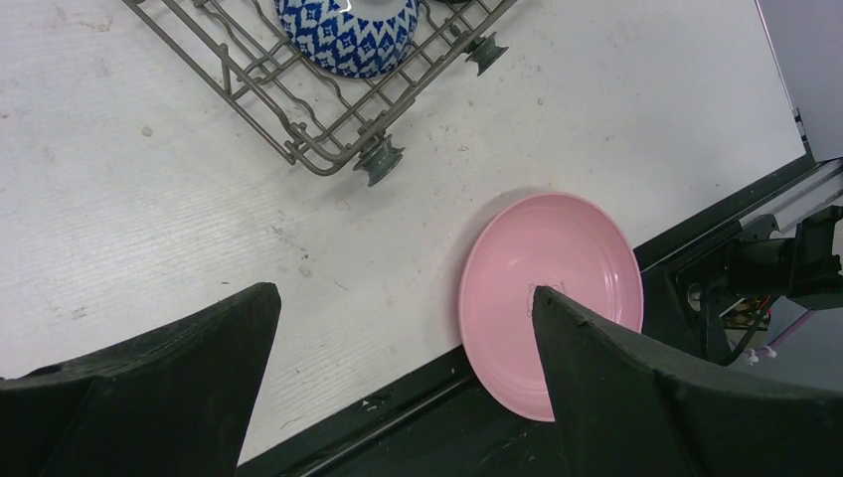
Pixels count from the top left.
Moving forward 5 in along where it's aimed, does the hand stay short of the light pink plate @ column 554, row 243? yes
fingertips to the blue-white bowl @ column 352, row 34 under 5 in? no
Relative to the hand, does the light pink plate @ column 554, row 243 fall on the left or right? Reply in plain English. Right, as far as I can tell.
